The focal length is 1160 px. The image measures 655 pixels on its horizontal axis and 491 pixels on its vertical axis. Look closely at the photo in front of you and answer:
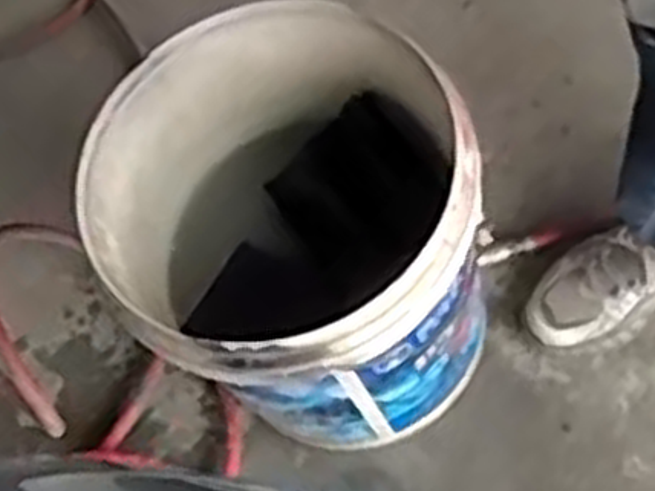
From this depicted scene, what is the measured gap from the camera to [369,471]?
1.17 metres

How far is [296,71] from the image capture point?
1030 mm

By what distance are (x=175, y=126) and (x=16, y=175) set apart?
430 millimetres

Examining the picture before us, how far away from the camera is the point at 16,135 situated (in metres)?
1.42

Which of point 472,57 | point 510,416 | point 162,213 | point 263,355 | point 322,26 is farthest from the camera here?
point 472,57

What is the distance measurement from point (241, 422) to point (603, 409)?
1.210 ft

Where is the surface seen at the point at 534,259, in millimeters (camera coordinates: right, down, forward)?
(217, 15, 1197)

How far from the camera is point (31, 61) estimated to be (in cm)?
145.0

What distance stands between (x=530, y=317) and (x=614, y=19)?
1.304ft

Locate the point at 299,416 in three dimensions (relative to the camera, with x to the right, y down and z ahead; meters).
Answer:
(-0.024, 0.153, 1.054)

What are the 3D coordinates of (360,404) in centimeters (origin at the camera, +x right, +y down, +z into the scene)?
(2.9, 13.8, 101.2)

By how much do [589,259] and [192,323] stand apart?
398 millimetres

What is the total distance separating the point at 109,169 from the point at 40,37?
1.771 ft

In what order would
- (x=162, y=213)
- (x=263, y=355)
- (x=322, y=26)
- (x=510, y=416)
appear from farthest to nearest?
(x=510, y=416) > (x=162, y=213) > (x=322, y=26) > (x=263, y=355)

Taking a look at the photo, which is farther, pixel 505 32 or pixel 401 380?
pixel 505 32

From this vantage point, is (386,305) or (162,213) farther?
(162,213)

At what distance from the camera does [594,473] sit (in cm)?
113.5

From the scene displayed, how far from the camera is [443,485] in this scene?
1.15m

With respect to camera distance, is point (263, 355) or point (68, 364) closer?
point (263, 355)

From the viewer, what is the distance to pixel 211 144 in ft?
3.58

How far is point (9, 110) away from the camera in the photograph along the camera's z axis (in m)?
1.43

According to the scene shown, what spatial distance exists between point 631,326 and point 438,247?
1.241 feet

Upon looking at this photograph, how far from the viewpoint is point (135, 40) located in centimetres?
146.5
